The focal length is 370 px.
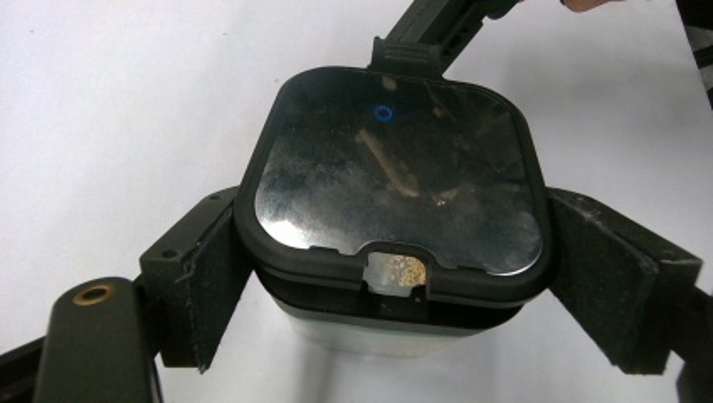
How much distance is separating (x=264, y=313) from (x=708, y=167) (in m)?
0.264

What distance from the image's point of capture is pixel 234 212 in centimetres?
8.2

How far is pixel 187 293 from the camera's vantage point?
6.8 centimetres

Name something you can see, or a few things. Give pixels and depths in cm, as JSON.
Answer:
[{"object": "glossy black lid", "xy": [396, 168], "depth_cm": 8.7}]

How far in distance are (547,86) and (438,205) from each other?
0.203 metres

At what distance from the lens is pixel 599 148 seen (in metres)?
0.217

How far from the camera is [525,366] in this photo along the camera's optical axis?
0.160m

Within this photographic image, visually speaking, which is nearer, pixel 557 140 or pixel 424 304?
pixel 424 304

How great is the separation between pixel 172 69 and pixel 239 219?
20.0cm

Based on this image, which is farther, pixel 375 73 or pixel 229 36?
pixel 229 36

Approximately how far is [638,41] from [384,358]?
285 millimetres

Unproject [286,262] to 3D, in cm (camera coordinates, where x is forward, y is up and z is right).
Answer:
(7.5, -1.3, -1.4)

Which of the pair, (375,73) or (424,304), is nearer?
(424,304)

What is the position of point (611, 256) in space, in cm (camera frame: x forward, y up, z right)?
(7.3, -1.1, 5.1)

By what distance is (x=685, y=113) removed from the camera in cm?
23.2

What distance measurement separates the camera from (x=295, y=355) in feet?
0.519

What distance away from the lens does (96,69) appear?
23.1 cm

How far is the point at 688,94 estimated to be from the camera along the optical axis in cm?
23.9
